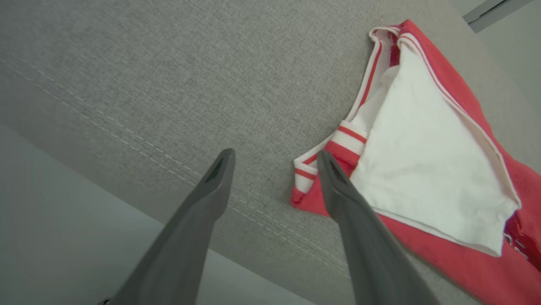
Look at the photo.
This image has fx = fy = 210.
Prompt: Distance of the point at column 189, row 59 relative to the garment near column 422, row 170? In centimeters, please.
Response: 17.0 cm.

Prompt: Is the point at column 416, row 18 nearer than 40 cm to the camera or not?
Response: Yes.

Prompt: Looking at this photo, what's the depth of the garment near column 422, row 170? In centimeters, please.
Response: 13.9 cm.

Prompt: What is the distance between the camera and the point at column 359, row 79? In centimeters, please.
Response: 16.7 cm.

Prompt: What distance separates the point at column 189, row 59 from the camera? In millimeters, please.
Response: 127 mm.

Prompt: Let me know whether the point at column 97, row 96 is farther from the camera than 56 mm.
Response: Yes.

